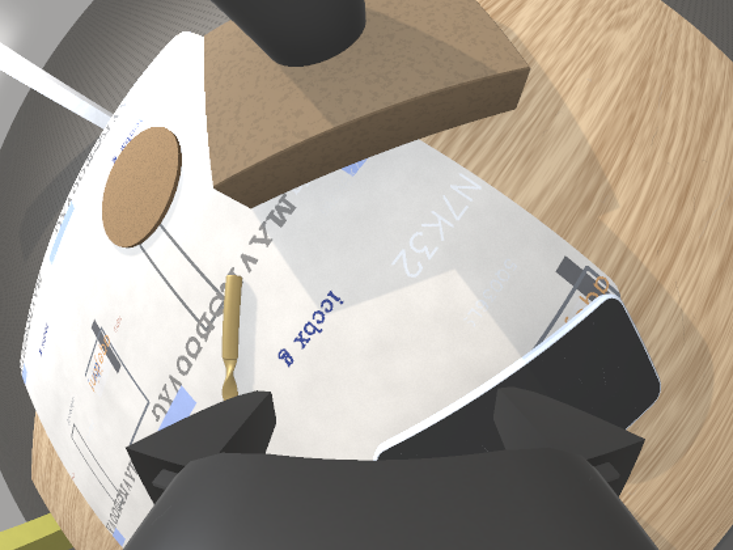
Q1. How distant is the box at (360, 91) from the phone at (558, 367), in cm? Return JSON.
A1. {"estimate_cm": 15.0}

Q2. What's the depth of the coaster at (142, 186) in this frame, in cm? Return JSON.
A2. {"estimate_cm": 18.8}

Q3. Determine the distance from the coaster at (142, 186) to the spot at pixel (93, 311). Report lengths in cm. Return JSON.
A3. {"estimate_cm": 10.9}

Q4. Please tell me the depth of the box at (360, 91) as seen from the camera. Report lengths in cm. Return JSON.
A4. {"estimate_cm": 12.4}

